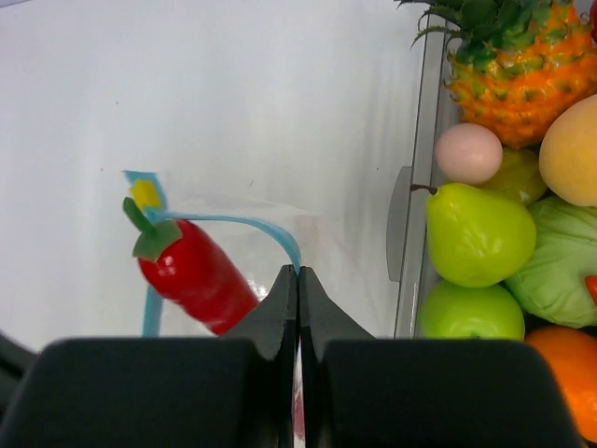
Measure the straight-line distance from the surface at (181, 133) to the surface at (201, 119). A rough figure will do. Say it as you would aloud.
Three centimetres
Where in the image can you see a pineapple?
(508, 65)
